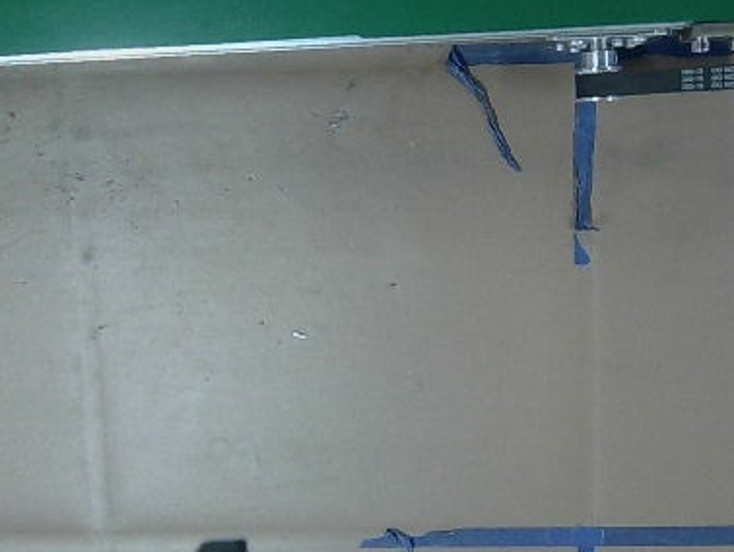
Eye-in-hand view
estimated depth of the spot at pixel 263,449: 0.470 metres
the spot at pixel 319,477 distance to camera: 0.468 metres
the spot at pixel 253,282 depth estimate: 0.455 metres
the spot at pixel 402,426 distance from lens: 0.457 metres
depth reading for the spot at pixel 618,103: 0.415 metres
